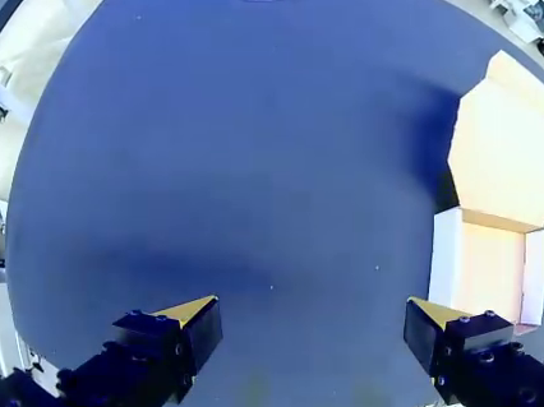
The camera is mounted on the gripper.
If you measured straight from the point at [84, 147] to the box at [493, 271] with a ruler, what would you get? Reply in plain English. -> My estimate is 50.4cm.
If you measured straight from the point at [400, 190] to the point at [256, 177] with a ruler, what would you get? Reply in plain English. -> My estimate is 14.8cm.
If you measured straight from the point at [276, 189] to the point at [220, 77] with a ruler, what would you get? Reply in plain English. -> My estimate is 13.8cm.
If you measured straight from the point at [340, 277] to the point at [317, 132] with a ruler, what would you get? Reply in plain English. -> My estimate is 14.4cm.
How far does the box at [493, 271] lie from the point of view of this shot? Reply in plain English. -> The camera is 24.5cm from the box at [493, 271].
